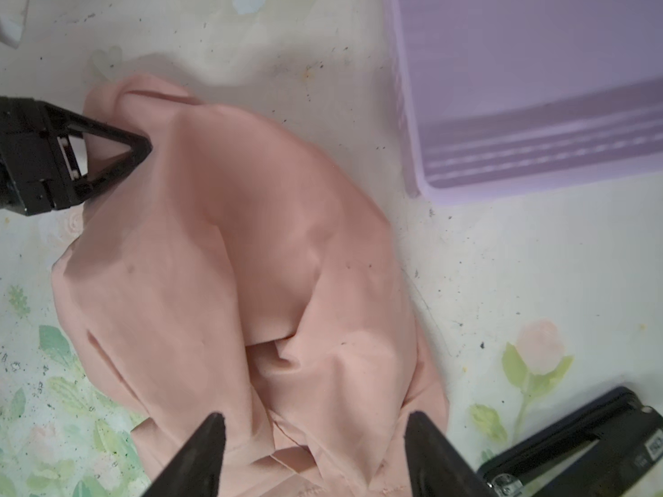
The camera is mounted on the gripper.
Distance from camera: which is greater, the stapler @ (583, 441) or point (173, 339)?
Probably the stapler @ (583, 441).

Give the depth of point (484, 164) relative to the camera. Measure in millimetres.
It's about 281 millimetres away.

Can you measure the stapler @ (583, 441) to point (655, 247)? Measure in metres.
My estimate is 0.169 metres.

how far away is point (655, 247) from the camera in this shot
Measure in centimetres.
Approximately 27.6 centimetres.

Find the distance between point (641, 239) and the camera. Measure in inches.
The depth is 10.9 inches.

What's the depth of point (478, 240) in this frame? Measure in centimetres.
It's roughly 28.4 centimetres from the lens.

